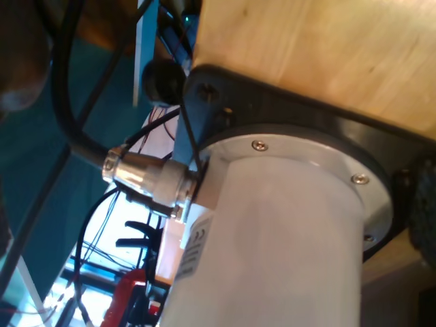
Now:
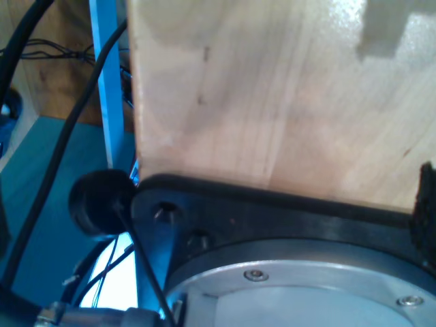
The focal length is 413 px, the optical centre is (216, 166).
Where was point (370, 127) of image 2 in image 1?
[350, 47]
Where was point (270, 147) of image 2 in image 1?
[284, 53]
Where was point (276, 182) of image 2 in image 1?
[284, 82]
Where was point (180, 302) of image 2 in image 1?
[205, 160]
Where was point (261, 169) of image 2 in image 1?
[276, 70]
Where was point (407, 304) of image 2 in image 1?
[358, 182]
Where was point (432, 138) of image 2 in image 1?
[388, 61]
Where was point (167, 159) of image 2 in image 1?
[215, 53]
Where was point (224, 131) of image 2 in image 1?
[257, 37]
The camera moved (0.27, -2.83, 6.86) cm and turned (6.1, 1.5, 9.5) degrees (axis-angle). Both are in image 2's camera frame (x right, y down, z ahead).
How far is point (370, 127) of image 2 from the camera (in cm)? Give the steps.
Same point in image 1: (350, 47)
Lens distortion: small
Corrected for the turn = (350, 47) rotated by (-6.1, -1.5, -9.5) degrees = (318, 75)
Parallax in x = 318 - 370 = -52 px
Pixels from centre = 318 - 216 = 102 px
Depth = (focal length * move right - pixels from centre * move ahead) / parallax = (413 * 0.27 - 102 * 6.86) / (-52) = (111.51 - 699.72) / (-52) = -588.21 / (-52) = 11.3 cm
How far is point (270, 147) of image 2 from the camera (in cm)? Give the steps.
Same point in image 1: (284, 53)
Lens distortion: small
Corrected for the turn = (284, 53) rotated by (-6.1, -1.5, -9.5) degrees = (256, 91)
Parallax in y = 91 - 147 = -56 px
Pixels from centre = 91 - 166 = -75 px
Depth = (focal length * move down - pixels from centre * move ahead) / parallax = (413 * (-2.83) - (-75) * 6.86) / (-56) = (-1168.79 - (-514.5)) / (-56) = -654.29 / (-56) = 11.7 cm
